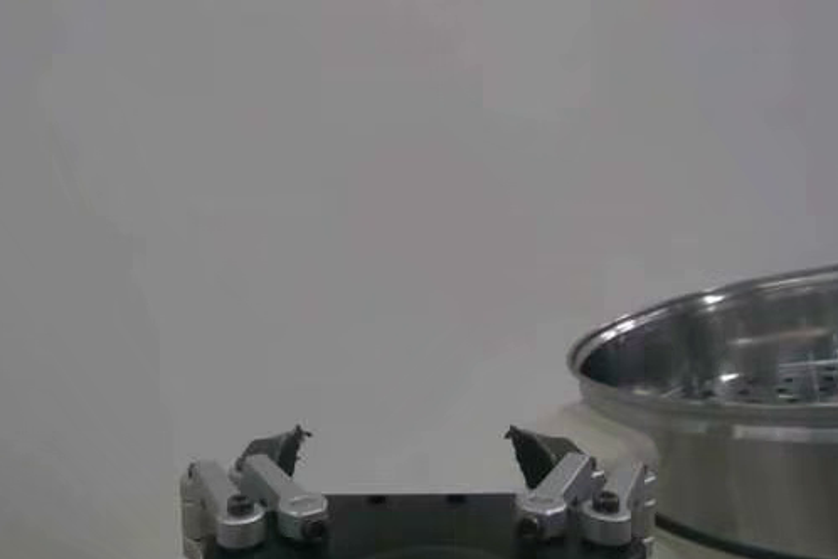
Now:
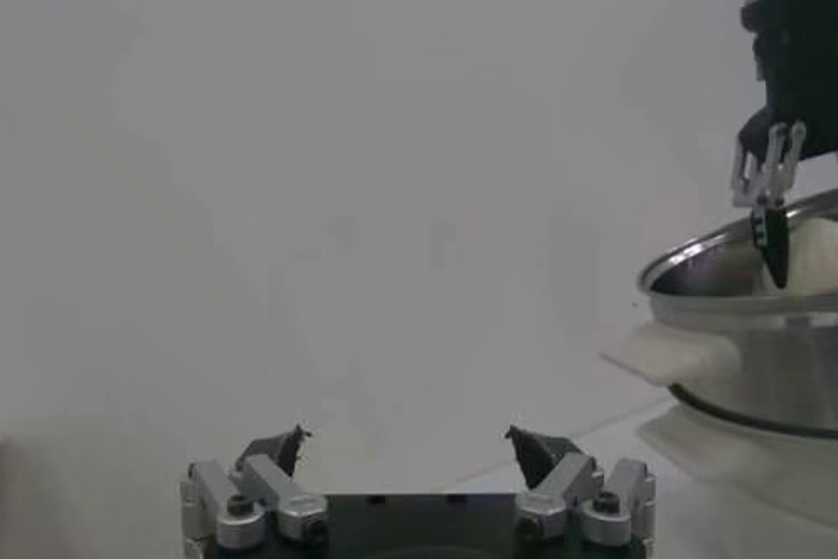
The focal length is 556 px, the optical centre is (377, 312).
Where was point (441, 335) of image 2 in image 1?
[374, 383]
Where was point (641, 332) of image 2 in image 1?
[568, 413]
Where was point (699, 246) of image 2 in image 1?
[632, 322]
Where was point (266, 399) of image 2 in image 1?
[183, 437]
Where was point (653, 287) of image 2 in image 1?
[583, 366]
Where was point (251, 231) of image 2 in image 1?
[182, 258]
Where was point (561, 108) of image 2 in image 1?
[512, 164]
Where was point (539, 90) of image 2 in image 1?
[491, 143]
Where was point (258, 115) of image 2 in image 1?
[200, 138]
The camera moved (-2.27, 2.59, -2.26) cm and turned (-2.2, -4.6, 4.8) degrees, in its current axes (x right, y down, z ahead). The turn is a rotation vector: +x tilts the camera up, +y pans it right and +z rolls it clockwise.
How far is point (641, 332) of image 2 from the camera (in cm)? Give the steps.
Same point in image 1: (568, 413)
Lens distortion: small
Without the rotation = (568, 413) rotated by (2.2, 4.6, -4.8) degrees = (625, 375)
Shift in y = 375 - 332 = 43 px
Pixels from centre = 375 - 312 = 63 px
Depth = (focal length · move down - pixels from centre · move ahead) / shift = (556 · 2.59 - 63 · (-2.26)) / 43 = (1440.04 - (-142.38)) / 43 = 1582.42 / 43 = 36.8 cm
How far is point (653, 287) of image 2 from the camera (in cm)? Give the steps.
Same point in image 1: (583, 366)
Lens distortion: small
Without the rotation = (583, 366) rotated by (2.2, 4.6, -4.8) degrees = (638, 326)
Shift in y = 326 - 287 = 39 px
Pixels from centre = 326 - 312 = 14 px
Depth = (focal length · move down - pixels from centre · move ahead) / shift = (556 · 2.59 - 14 · (-2.26)) / 39 = (1440.04 - (-31.64)) / 39 = 1471.68 / 39 = 37.7 cm
